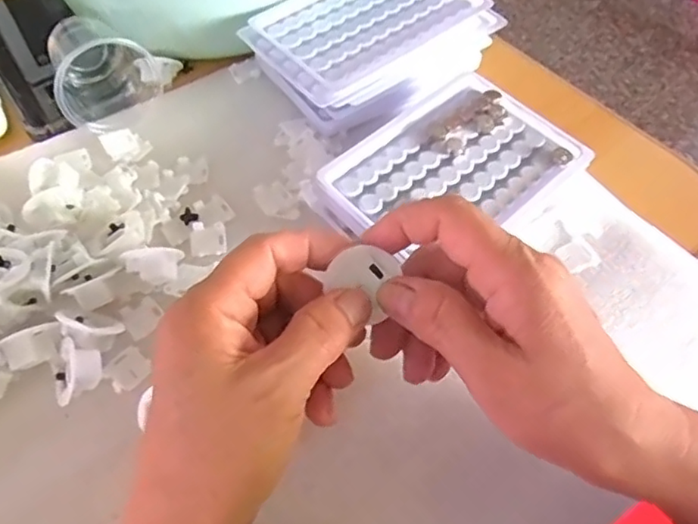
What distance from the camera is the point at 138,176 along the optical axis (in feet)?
1.223

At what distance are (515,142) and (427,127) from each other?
0.171ft

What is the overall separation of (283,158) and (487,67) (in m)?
0.189

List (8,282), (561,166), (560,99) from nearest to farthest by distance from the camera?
(8,282) < (561,166) < (560,99)

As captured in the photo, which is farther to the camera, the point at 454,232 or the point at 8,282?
the point at 8,282

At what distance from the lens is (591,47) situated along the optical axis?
62.44 inches

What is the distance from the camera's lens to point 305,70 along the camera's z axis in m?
0.361

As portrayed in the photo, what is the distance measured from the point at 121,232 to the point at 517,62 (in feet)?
1.021

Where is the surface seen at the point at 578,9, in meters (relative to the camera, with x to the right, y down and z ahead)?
(0.632, -0.696, 1.667)

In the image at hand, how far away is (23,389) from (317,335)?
174mm

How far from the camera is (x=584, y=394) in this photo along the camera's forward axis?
0.692ft

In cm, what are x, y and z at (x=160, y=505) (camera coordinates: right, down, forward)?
(-6.2, 8.0, 20.0)

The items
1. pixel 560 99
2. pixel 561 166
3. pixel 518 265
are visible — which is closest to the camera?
pixel 518 265

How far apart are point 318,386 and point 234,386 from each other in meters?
0.051

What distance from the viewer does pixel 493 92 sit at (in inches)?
14.46

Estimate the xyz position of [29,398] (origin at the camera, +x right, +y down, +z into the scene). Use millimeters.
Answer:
(-157, 67, 298)

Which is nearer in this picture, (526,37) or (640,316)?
(640,316)

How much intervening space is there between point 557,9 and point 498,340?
1692 mm

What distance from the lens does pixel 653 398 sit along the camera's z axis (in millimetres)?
222

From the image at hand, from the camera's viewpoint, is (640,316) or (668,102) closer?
(640,316)

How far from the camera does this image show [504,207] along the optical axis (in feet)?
1.080

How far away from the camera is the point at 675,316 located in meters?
0.323

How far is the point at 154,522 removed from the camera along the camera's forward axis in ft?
0.650
